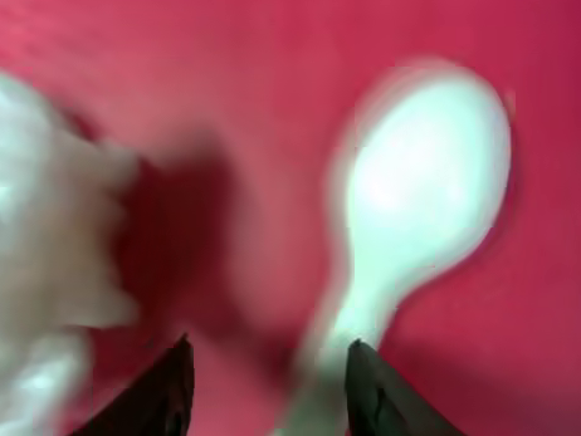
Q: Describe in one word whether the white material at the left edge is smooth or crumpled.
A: Crumpled
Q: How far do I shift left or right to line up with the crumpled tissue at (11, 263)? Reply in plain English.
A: Roughly 6.4 cm to the left for the crumpled tissue at (11, 263).
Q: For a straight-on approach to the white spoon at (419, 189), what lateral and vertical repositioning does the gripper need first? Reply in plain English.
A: 3.7 cm to the right and 3.4 cm up to line up with the white spoon at (419, 189).
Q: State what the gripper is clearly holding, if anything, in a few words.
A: Nothing clearly held; fingers are apart
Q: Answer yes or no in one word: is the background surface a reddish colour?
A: Yes
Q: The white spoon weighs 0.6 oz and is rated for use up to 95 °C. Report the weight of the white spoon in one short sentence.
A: The white spoon weighs 0.6 oz.
